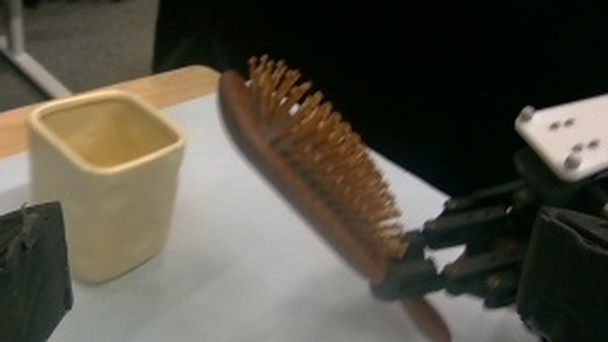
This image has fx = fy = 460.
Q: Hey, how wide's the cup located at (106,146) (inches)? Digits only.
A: 3.8
